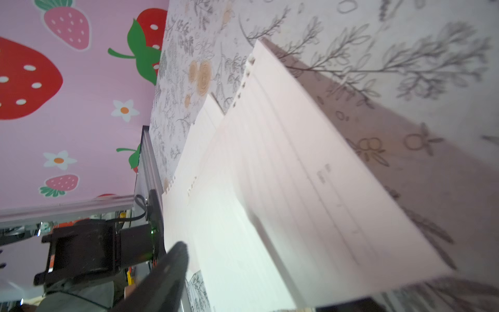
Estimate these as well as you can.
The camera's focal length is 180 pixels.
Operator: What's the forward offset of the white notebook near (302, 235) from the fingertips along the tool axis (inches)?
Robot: 0.3 in
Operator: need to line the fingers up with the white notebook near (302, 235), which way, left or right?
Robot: right
